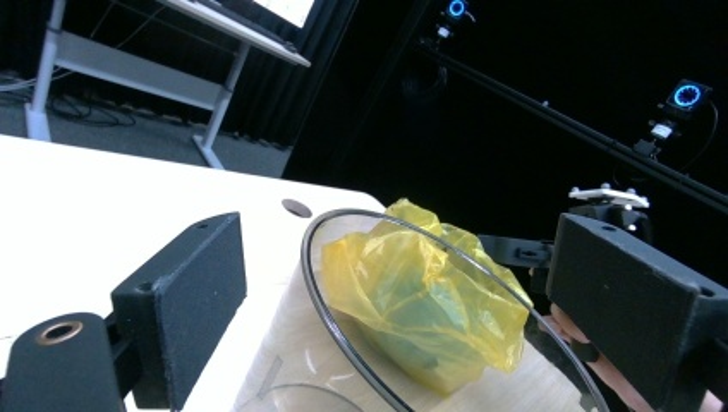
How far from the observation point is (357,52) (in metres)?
1.63

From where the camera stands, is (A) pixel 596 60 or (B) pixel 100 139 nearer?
(A) pixel 596 60

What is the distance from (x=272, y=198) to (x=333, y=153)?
1.32m

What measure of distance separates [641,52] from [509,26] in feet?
1.57

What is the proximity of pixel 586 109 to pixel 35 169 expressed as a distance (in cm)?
145.3

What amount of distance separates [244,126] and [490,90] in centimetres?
179.9

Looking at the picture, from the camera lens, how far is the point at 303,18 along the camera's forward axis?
7.132ft

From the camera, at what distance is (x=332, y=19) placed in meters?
2.49

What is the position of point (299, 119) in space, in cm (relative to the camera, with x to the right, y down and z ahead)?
(-48.9, -65.9, 282.3)

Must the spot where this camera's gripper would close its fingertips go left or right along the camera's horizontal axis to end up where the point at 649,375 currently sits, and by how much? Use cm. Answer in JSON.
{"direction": "right", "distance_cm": 4.6}

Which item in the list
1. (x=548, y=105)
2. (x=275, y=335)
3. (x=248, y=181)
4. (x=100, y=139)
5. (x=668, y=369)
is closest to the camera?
(x=668, y=369)

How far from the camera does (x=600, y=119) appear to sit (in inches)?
49.21

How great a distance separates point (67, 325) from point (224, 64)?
2.50m

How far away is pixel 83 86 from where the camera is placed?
2013 mm

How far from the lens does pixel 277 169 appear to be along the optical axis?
100.00 inches

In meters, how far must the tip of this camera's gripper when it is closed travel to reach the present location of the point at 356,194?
0.65

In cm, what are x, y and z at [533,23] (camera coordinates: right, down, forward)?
(64.7, -70.1, 141.6)

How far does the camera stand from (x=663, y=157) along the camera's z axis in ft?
3.73

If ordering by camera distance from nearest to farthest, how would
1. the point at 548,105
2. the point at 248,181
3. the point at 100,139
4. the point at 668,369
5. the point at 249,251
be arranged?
1. the point at 668,369
2. the point at 249,251
3. the point at 248,181
4. the point at 548,105
5. the point at 100,139

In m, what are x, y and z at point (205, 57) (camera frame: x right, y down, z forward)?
(-0.935, -0.876, 2.182)

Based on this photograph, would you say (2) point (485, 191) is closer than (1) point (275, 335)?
No

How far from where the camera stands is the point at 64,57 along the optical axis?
5.235ft

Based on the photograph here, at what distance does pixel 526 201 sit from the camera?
1.36m

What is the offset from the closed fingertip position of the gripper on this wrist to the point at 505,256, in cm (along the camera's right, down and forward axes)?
(11.7, 3.8, 21.9)

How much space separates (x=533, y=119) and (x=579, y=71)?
0.707 feet

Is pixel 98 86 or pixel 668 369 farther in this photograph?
pixel 98 86

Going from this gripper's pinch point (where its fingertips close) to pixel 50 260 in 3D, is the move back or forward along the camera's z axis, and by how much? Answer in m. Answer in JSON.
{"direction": "forward", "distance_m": 0.173}
